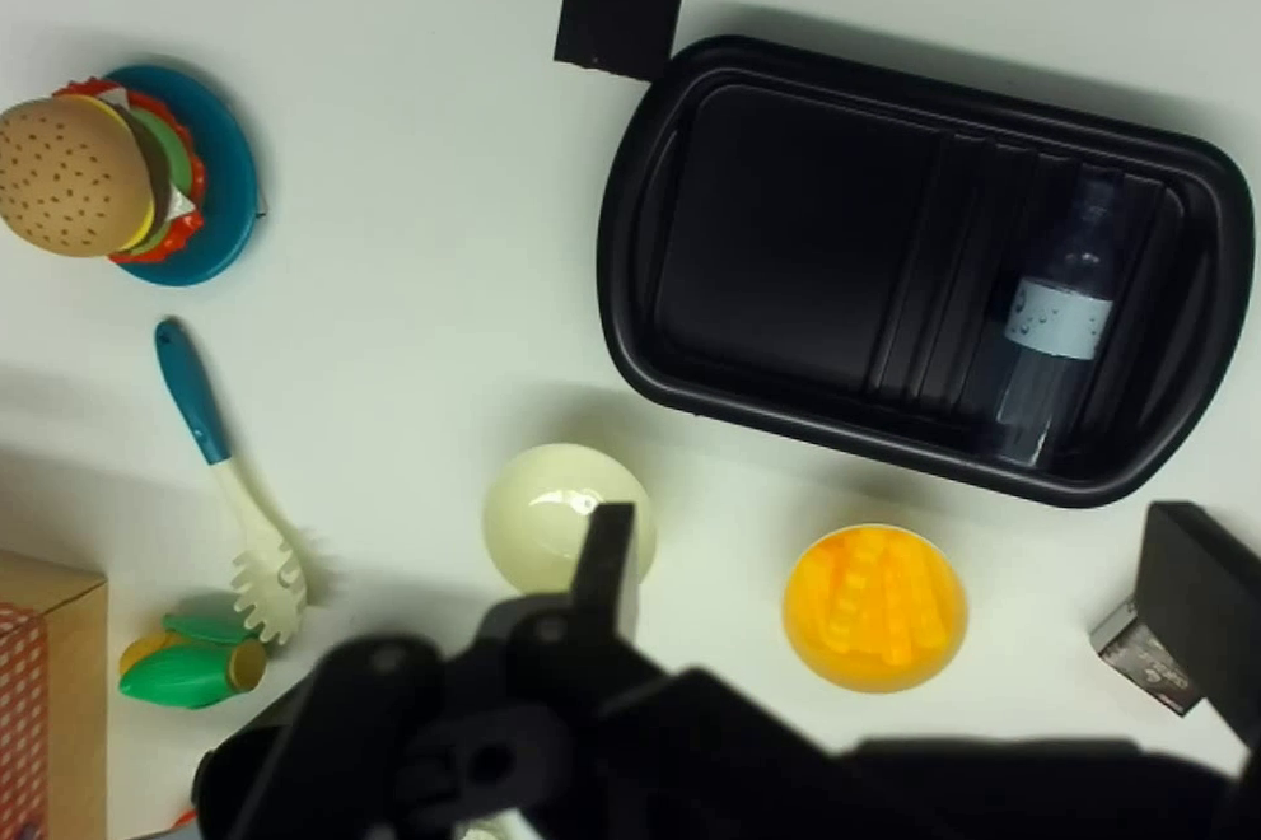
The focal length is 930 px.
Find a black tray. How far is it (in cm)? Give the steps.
Pixel: (795, 228)
Opposite edges: (602, 204), (1234, 346)
Size in the image = √((1234 - 602)² + (346 - 204)²) = 648 px
True size ≈ 25.8 cm
Distance = focal length × true size / size in the image = 930 × 25.8 / 648 = 37.0 cm
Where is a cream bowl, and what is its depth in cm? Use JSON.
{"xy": [549, 514], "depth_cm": 44.5}
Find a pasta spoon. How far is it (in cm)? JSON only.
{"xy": [196, 397], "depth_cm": 46.3}
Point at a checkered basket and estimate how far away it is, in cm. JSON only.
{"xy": [13, 741], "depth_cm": 46.7}
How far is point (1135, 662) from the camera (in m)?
0.43
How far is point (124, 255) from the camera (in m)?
0.42
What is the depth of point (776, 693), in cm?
47.9
